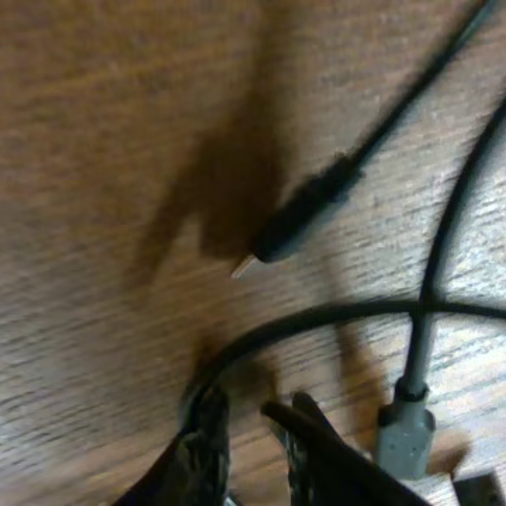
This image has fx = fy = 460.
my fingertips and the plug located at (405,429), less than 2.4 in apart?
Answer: Yes.
